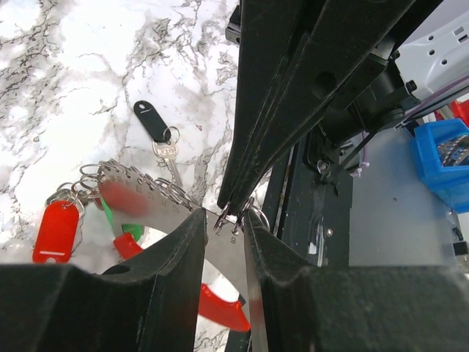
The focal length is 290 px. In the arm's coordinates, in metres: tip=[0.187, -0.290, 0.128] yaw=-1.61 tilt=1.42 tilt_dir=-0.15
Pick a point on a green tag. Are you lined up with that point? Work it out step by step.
Green tag: at (135, 230)
Where the gripper would land, going straight down: (224, 215)
Offset right in the image ≈ -0.019 m
Offset up in the image ≈ 0.014 m, after correcting for the viewing angle (in raw pixels, the point is below the landing spot)
Image right, in the arm's axes = (cos(yaw), sin(yaw)) = (cos(-1.61), sin(-1.61)) = (-0.039, -0.999)
Image up, in the arm's axes = (-sin(yaw), cos(yaw)) = (0.999, -0.039)
Move = offset right · image right + offset up · image up = -0.019 · (-0.039, -0.999) + 0.014 · (0.999, -0.039) = (0.015, 0.018) m
New position = tip + move = (0.187, -0.290) + (0.015, 0.018) = (0.202, -0.272) m
Length of the move = √(0.015² + 0.018²) = 0.023 m
Lined up (within 0.02 m)? 0.023 ≥ 0.02, so no
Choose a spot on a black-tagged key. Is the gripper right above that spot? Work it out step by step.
Black-tagged key: at (145, 111)
Where the gripper would land, going straight down: (224, 215)
Offset right in the image ≈ -0.024 m
Offset up in the image ≈ 0.139 m
Image right, in the arm's axes = (cos(yaw), sin(yaw)) = (cos(-1.61), sin(-1.61)) = (-0.039, -0.999)
Image up, in the arm's axes = (-sin(yaw), cos(yaw)) = (0.999, -0.039)
Move = offset right · image right + offset up · image up = -0.024 · (-0.039, -0.999) + 0.139 · (0.999, -0.039) = (0.140, 0.019) m
New position = tip + move = (0.187, -0.290) + (0.140, 0.019) = (0.327, -0.271) m
Length of the move = √(0.140² + 0.019²) = 0.141 m
Lined up (within 0.02 m)? 0.141 ≥ 0.02, so no
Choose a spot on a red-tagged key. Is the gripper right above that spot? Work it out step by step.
Red-tagged key: at (57, 230)
Where the gripper would land, going straight down: (224, 215)
Offset right in the image ≈ -0.067 m
Offset up in the image ≈ 0.009 m, after correcting for the viewing angle (in raw pixels, the point is below the landing spot)
Image right, in the arm's axes = (cos(yaw), sin(yaw)) = (cos(-1.61), sin(-1.61)) = (-0.039, -0.999)
Image up, in the arm's axes = (-sin(yaw), cos(yaw)) = (0.999, -0.039)
Move = offset right · image right + offset up · image up = -0.067 · (-0.039, -0.999) + 0.009 · (0.999, -0.039) = (0.012, 0.067) m
New position = tip + move = (0.187, -0.290) + (0.012, 0.067) = (0.199, -0.223) m
Length of the move = √(0.012² + 0.067²) = 0.068 m
Lined up (within 0.02 m)? 0.068 ≥ 0.02, so no
